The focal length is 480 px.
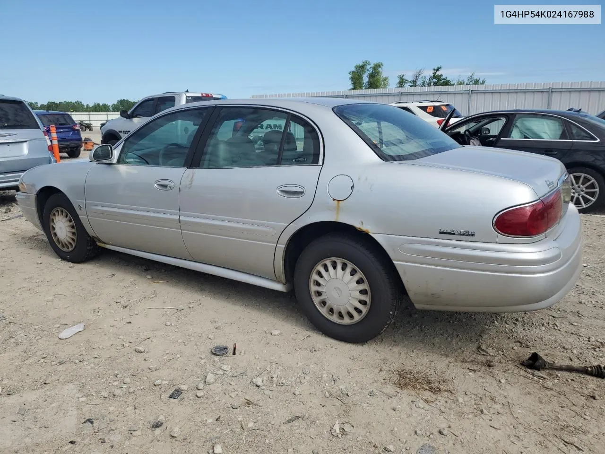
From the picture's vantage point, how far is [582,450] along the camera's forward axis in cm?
219

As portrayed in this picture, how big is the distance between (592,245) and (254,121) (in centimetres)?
395

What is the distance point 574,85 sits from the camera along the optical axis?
62.7 feet

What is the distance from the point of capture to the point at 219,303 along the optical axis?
3908 millimetres

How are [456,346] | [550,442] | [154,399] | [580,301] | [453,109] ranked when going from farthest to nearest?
[453,109] → [580,301] → [456,346] → [154,399] → [550,442]

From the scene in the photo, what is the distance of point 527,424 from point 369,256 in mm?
1197

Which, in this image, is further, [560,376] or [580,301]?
[580,301]

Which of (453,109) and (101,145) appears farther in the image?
(453,109)

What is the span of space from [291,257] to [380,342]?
84 cm

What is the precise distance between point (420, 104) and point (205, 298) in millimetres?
12114

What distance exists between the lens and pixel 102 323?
11.8 ft

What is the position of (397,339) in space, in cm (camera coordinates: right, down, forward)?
(65, 77, 328)

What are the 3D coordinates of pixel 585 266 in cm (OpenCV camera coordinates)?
(265, 37, 450)

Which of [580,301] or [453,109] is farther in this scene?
[453,109]

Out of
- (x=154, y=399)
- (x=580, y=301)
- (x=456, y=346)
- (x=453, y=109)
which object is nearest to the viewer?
(x=154, y=399)

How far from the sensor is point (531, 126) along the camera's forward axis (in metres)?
7.20

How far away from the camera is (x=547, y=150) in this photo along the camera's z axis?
23.0 ft

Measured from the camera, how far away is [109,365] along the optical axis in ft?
9.96

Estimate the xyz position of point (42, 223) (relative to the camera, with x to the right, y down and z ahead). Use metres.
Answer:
(-2.73, -0.04, 5.04)

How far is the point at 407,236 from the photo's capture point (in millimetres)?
2760

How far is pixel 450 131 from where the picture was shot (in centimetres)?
782

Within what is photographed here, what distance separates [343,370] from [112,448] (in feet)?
4.35

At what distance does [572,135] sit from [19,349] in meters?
7.15
